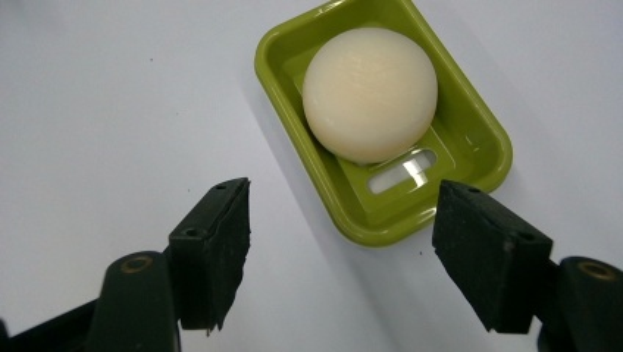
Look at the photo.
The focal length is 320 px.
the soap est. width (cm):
6
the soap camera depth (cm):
15
